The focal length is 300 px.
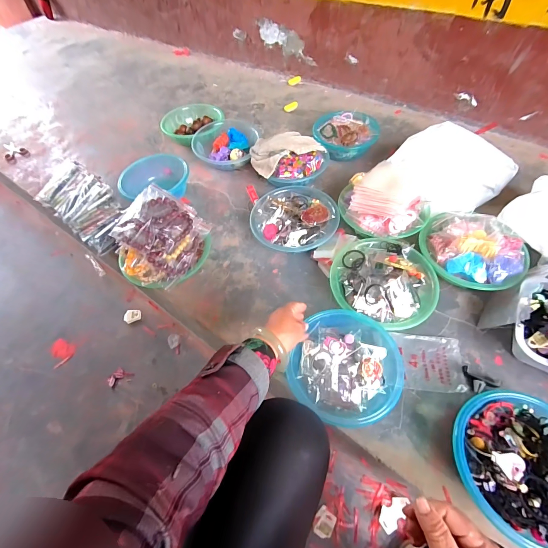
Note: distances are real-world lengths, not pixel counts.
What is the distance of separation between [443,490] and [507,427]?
16.0 centimetres

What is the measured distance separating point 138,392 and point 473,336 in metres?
0.865

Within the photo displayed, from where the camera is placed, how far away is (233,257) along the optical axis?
0.839 meters

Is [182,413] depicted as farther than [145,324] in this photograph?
No

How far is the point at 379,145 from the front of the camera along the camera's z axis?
1109 mm

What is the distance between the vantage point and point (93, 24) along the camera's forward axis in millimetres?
2007

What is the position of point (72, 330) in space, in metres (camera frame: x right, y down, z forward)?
(-0.650, 0.182, 0.964)

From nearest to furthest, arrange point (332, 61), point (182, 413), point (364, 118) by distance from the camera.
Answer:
point (182, 413) < point (364, 118) < point (332, 61)

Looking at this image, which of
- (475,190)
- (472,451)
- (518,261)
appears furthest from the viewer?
(475,190)

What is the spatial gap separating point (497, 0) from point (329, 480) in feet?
4.660

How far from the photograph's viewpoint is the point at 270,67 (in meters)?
1.470

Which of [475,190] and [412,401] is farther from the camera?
[475,190]

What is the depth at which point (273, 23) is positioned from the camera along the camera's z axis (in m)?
1.329

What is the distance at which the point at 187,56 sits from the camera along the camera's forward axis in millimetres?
1681

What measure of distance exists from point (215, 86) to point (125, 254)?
1106 millimetres

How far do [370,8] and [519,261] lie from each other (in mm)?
1034

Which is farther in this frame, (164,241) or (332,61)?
(332,61)

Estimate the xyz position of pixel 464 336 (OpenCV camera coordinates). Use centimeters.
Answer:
(43.2, 14.2, 67.7)

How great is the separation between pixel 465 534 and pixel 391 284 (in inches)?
17.79

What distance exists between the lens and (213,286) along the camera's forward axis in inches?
31.13

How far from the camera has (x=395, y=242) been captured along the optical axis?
736 mm

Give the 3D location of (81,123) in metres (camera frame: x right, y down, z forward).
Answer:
(-0.854, -0.671, 1.327)

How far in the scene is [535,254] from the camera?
720mm
